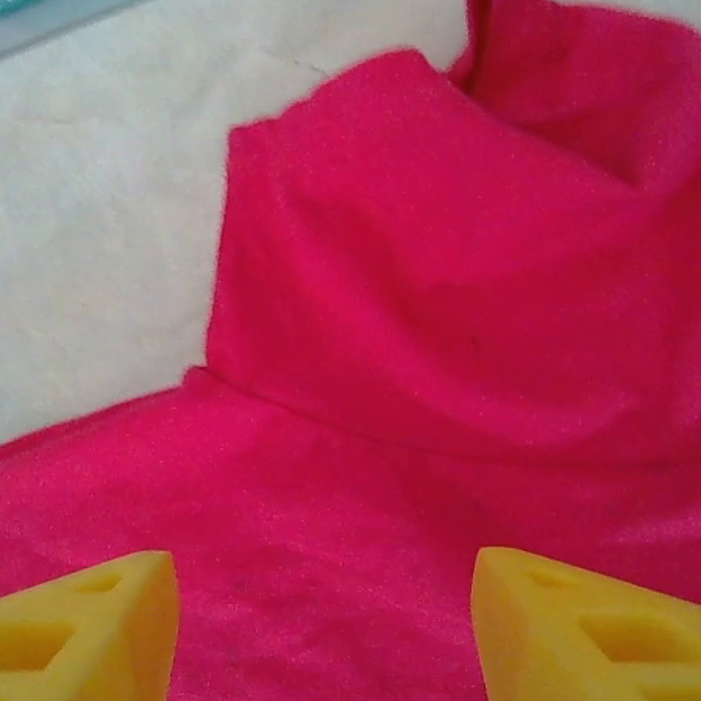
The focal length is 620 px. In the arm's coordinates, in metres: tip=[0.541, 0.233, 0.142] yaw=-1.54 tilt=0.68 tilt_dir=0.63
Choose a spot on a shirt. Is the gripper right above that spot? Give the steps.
Shirt: at (492, 270)
Spot straight below the gripper: (469, 485)
Offset right in the image ≈ 0.010 m
Offset up in the image ≈ 0.069 m
Image right, in the arm's axes = (cos(yaw), sin(yaw)) = (cos(-1.54), sin(-1.54)) = (0.031, -1.000)
Image up, in the arm's axes = (-sin(yaw), cos(yaw)) = (1.000, 0.031)
Move = offset right × image right + offset up × image up = 0.010 × (0.031, -1.000) + 0.069 × (1.000, 0.031) = (0.069, -0.008) m
New position = tip + move = (0.541, 0.233) + (0.069, -0.008) = (0.610, 0.225) m
Length of the move = √(0.069² + (-0.008)²) = 0.069 m
Lined up (within 0.02 m)? 0.069 ≥ 0.02, so no
